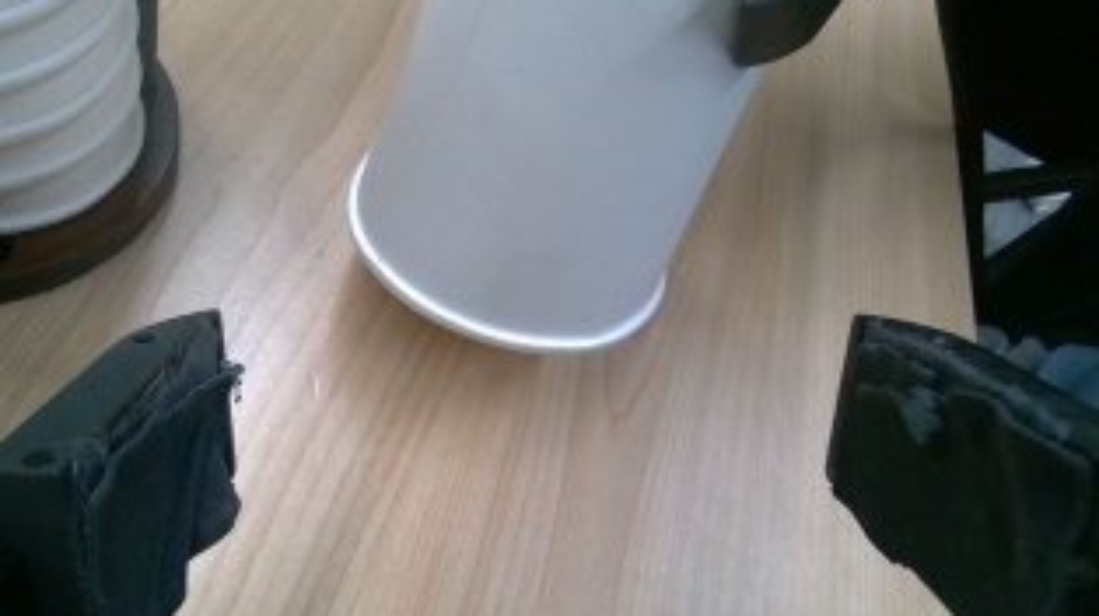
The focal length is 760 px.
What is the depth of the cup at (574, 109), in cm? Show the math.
Real span ~ 6.9 cm
Endpoints: (411, 46), (714, 164)
Apparent span = sqrt((714 - 411)**2 + (164 - 46)**2) = 325 px
Depth = focal length * real span / apparent span = 760 * 6.9 / 325 = 16.1 cm
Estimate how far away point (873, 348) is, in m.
0.09
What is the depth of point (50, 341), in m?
0.18
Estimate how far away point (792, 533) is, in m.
0.21
